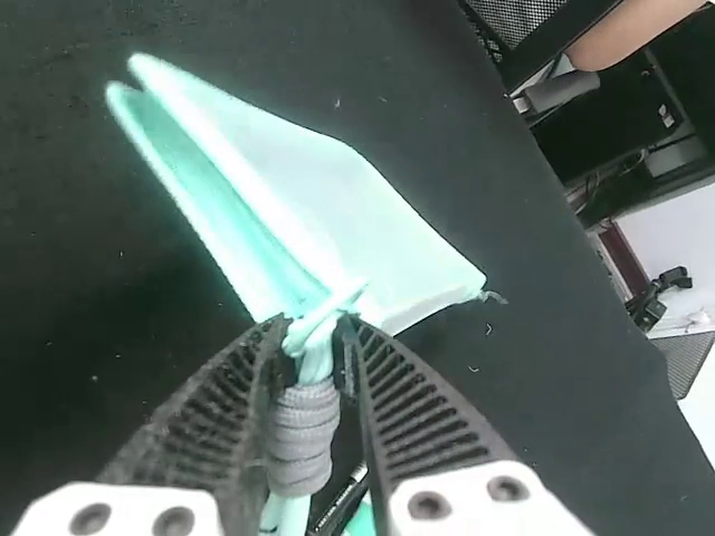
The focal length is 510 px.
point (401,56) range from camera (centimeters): 40.9
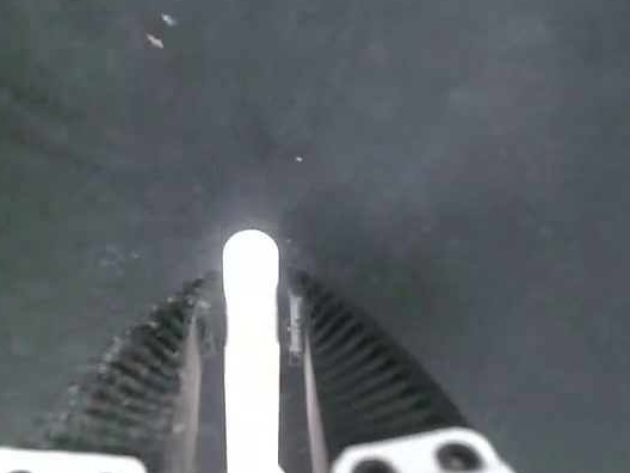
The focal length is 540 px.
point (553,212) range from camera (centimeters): 13.8
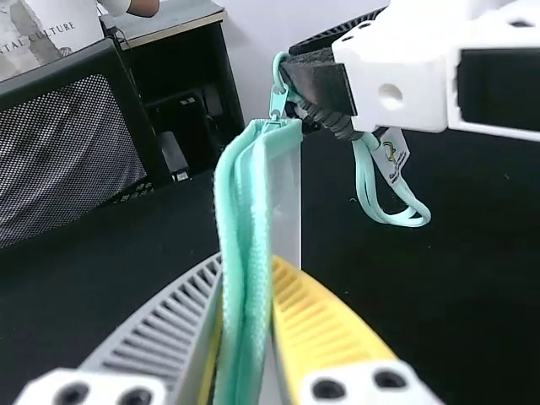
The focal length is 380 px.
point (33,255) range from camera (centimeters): 45.3
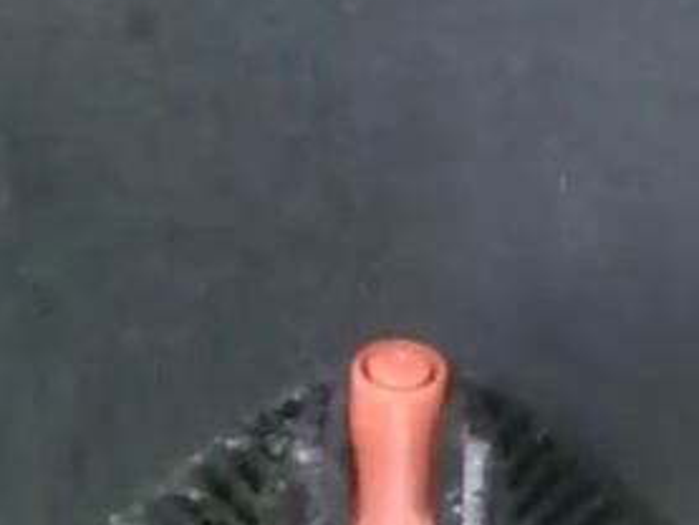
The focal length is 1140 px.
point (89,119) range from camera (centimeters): 13.4
